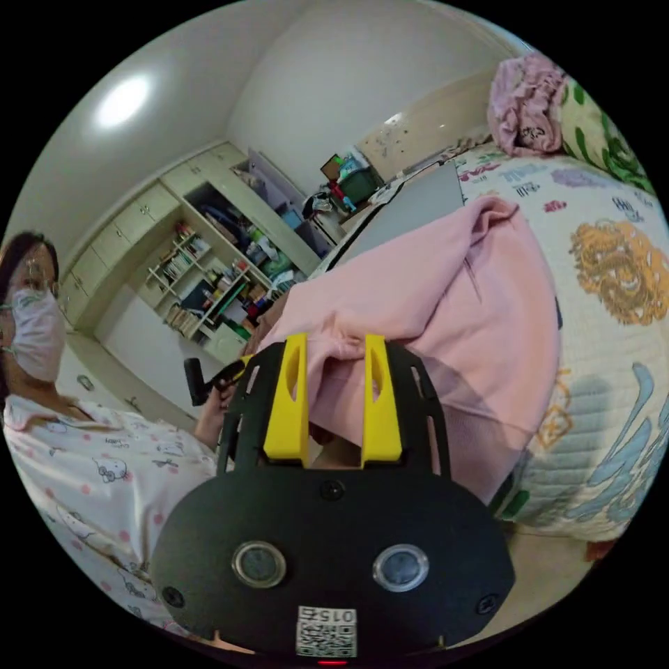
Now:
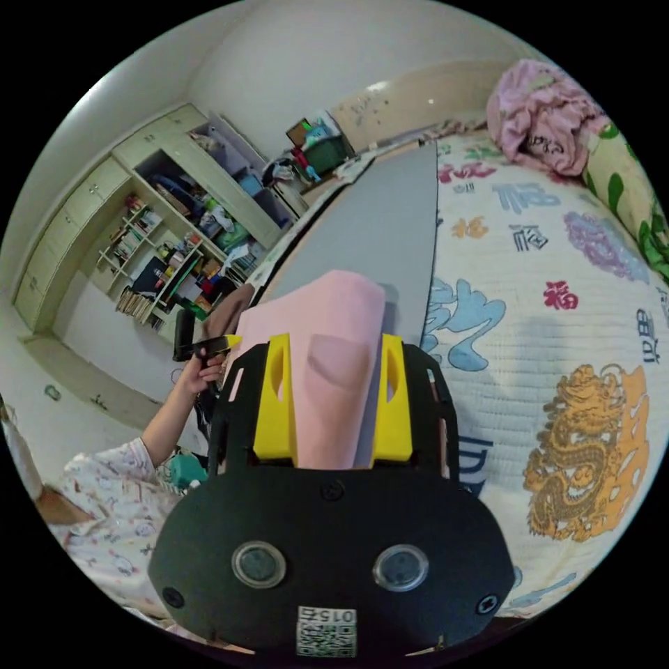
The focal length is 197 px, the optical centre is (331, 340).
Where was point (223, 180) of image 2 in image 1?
[266, 214]
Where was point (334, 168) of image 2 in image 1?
[368, 197]
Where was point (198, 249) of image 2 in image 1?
[245, 274]
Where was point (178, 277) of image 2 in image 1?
[225, 298]
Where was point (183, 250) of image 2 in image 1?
[231, 275]
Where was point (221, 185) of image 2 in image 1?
[265, 218]
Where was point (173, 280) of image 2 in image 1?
[221, 301]
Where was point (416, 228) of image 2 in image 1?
[447, 207]
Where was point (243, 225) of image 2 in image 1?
[287, 255]
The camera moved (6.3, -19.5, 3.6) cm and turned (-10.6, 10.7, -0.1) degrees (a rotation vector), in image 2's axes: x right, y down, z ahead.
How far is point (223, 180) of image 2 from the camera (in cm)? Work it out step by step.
Match in image 1: (266, 214)
Lens distortion: too large to triangulate
Depth by eye ≈ 193.2 cm
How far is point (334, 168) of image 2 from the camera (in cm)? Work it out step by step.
Match in image 1: (368, 197)
Lens distortion: too large to triangulate
Depth by eye ≈ 162.6 cm
